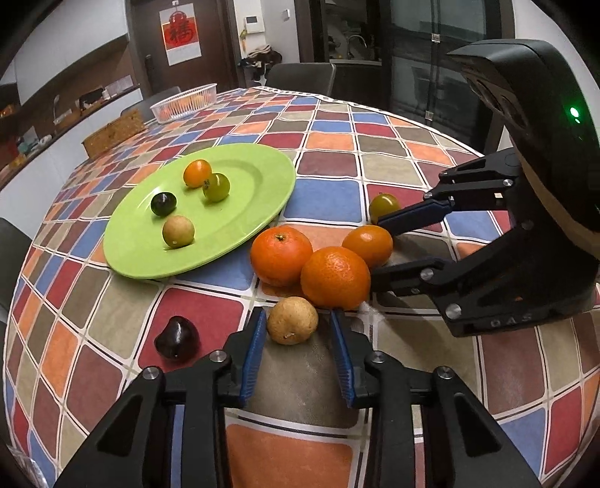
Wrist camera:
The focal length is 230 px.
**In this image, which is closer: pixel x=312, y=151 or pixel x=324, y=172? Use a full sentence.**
Of pixel x=312, y=151 and pixel x=324, y=172, nearest the camera position is pixel x=324, y=172.

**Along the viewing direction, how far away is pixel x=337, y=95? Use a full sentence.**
Relative to the camera, pixel x=337, y=95 sits at a depth of 173.3 cm.

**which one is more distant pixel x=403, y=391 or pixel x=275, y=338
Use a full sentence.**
Of the pair pixel x=403, y=391 and pixel x=275, y=338, the one farther out is pixel x=275, y=338.

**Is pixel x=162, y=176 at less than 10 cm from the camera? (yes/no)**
no

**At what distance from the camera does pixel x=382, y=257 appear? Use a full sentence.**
Along the camera's viewing axis, pixel x=382, y=257 is 14.0 cm out.

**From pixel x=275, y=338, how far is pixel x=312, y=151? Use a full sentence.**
In the real scene, pixel x=275, y=338 and pixel x=312, y=151 are separated by 24.8 cm, point to point.

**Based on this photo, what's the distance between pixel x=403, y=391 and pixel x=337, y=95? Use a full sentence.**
The distance separating pixel x=403, y=391 and pixel x=337, y=95 is roughly 228.6 cm.

